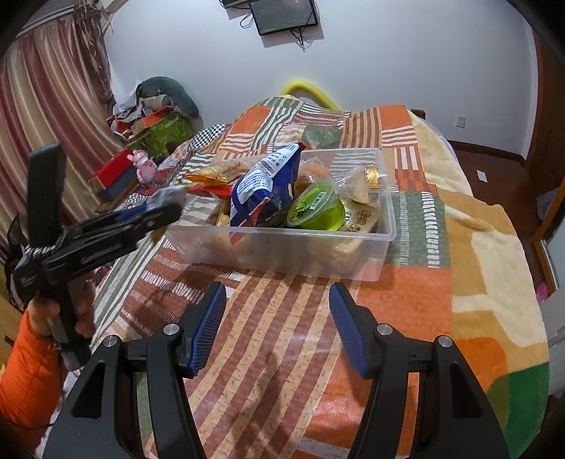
pink toy (x, y) = (x=144, y=167)
the bin at (x=282, y=243) camera distance (cm) = 19.5
